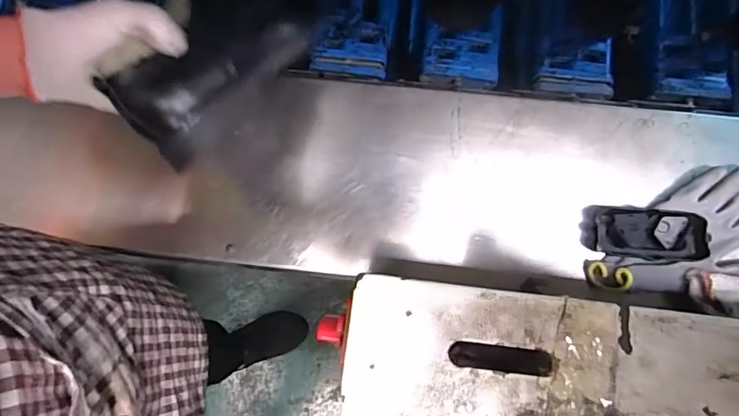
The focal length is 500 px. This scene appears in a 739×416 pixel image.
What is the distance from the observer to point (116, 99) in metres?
0.41

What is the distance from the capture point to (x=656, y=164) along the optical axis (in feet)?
1.84

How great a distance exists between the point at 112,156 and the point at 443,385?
468 mm

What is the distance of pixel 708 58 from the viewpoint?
61.1 cm

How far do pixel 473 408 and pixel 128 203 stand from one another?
43.9cm

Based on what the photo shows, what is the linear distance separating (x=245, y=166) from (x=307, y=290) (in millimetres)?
702

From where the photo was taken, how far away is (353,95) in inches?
22.88

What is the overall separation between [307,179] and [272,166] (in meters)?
0.04

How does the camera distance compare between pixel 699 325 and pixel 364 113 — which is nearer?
pixel 699 325

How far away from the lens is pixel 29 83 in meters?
0.39

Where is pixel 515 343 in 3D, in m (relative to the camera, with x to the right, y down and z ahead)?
(0.112, 0.104, 0.383)

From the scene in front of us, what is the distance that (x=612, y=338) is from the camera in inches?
15.01

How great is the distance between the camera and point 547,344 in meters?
0.38

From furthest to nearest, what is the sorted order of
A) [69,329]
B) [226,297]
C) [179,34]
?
[226,297] → [179,34] → [69,329]

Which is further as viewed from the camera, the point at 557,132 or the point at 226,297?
the point at 226,297

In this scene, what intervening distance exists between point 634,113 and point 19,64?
1.979 feet

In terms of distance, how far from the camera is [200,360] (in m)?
0.60

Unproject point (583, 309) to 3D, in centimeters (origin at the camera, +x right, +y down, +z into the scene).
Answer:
(16.5, 7.8, 38.5)

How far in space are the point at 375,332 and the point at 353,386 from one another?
1.70 inches

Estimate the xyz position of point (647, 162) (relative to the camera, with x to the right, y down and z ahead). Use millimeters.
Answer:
(313, -51, 561)

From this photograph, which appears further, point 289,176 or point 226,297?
point 226,297

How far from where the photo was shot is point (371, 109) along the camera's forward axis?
577 millimetres

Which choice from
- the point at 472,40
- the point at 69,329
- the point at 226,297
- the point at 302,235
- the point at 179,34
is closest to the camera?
the point at 69,329
